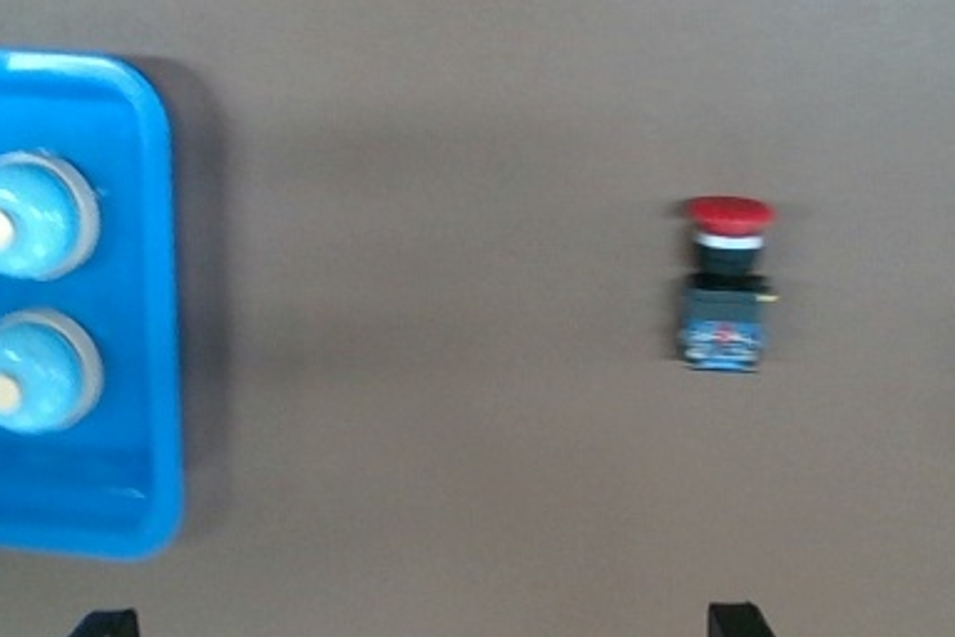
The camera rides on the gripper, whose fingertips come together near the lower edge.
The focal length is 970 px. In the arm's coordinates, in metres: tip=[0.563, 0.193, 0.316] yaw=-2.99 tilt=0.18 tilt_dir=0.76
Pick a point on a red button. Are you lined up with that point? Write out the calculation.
Red button: at (727, 217)
Spot straight below the gripper: (557, 252)
Error right in the picture ~ 0.078 m
Error up in the picture ~ 0.023 m
Picture right, in the arm's axes = (cos(yaw), sin(yaw)) = (cos(-2.99), sin(-2.99)) = (-0.989, -0.151)
Picture up, in the arm's axes = (-sin(yaw), cos(yaw)) = (0.151, -0.989)
Move = error right * picture right + error up * picture up = 0.078 * (-0.989, -0.151) + 0.023 * (0.151, -0.989) = (-0.074, -0.035) m
Target = tip + move = (0.563, 0.193) + (-0.074, -0.035) = (0.489, 0.158) m
Length of the move = sqrt((-0.074)**2 + (-0.035)**2) = 0.082 m
Lined up (within 0.02 m)? 0.082 >= 0.02, so no
